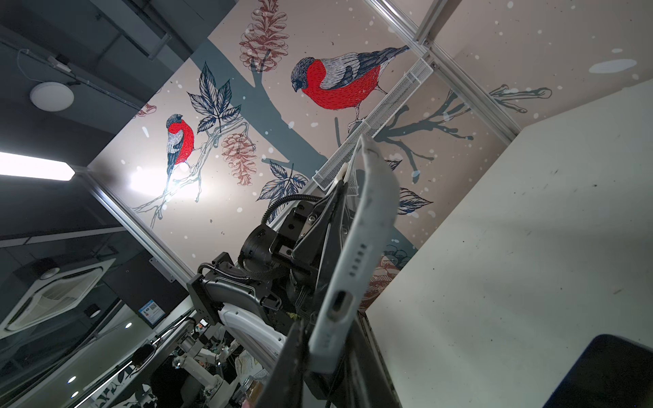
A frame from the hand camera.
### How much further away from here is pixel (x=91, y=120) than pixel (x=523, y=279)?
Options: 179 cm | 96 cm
179 cm

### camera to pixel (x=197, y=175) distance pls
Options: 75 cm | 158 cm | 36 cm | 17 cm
75 cm

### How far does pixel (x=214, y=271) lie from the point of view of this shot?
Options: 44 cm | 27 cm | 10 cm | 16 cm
44 cm

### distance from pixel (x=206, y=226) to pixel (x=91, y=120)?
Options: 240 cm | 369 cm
240 cm

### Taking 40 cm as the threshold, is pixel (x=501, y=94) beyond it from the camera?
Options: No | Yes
Yes

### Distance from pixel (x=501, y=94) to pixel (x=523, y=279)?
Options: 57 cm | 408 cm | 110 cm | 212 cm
57 cm

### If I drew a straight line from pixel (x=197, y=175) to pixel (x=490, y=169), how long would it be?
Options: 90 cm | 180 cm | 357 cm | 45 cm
90 cm

